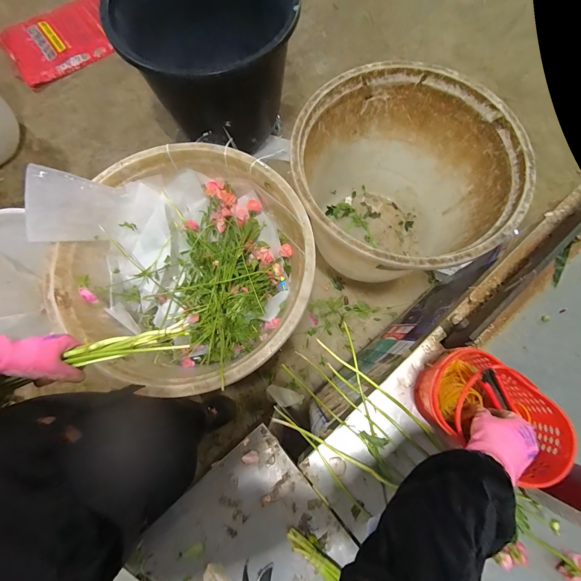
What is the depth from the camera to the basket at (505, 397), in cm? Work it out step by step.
Edges: (426, 366), (572, 467)
Actual size across the view ≈ 28.1 cm
Apparent size = √((572 − 426)² + (467 − 366)²) = 178 px
Focal length ≈ 290 px
Depth = focal length × actual size / apparent size = 290 × 28.1 / 178 = 45.8 cm
